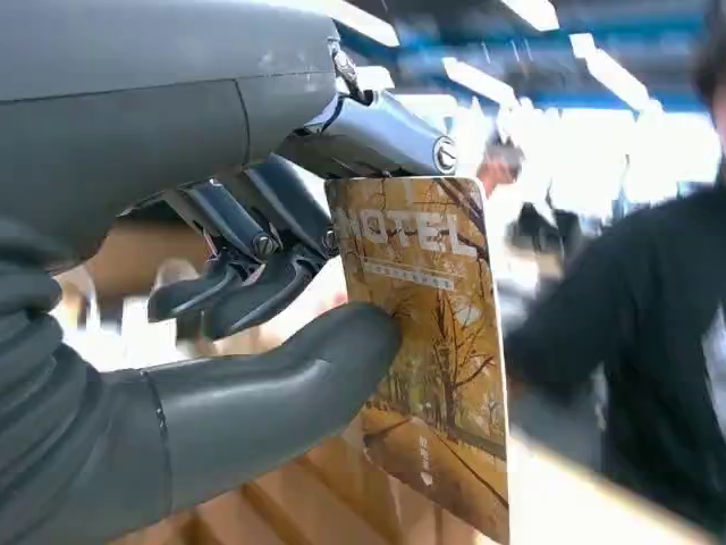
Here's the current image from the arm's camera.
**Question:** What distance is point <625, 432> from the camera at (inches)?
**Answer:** It's about 24.6 in away.

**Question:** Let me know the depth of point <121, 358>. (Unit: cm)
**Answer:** Looks like 44.5 cm.

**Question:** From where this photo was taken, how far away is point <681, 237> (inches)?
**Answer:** About 22.0 in from the camera.

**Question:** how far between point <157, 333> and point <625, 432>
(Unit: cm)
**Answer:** approx 59.0 cm

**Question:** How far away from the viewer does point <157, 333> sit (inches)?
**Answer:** It's roughly 18.0 in from the lens.

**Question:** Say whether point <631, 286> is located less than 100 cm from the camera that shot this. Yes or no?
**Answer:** yes

